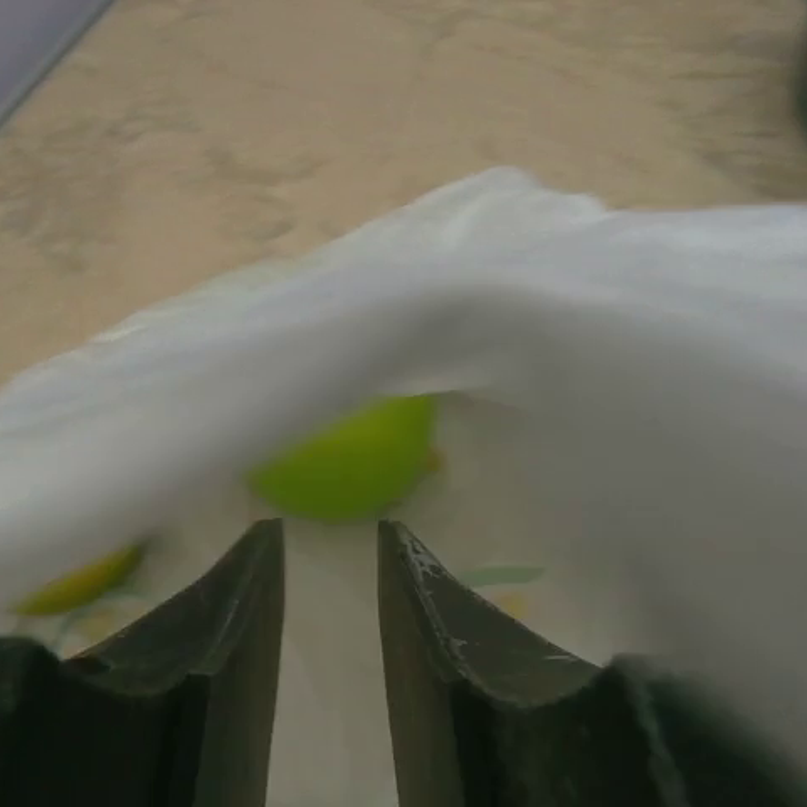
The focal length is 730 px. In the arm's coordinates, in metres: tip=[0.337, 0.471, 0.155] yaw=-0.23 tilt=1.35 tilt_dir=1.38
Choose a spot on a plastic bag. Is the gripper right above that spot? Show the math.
Plastic bag: at (738, 379)
Going straight down, the gripper lands at: (401, 673)
Offset right in the image ≈ 0.117 m
Offset up in the image ≈ 0.072 m
Image right, in the arm's axes = (cos(yaw), sin(yaw)) = (cos(-0.23), sin(-0.23)) = (0.974, -0.228)
Image up, in the arm's axes = (-sin(yaw), cos(yaw)) = (0.228, 0.974)
Move = offset right · image right + offset up · image up = 0.117 · (0.974, -0.228) + 0.072 · (0.228, 0.974) = (0.130, 0.043) m
Goal = tip + move = (0.337, 0.471) + (0.130, 0.043) = (0.467, 0.514) m
Distance to move = √(0.130² + 0.043²) = 0.137 m
Lined up (within 0.02 m)? 0.137 ≥ 0.02, so no
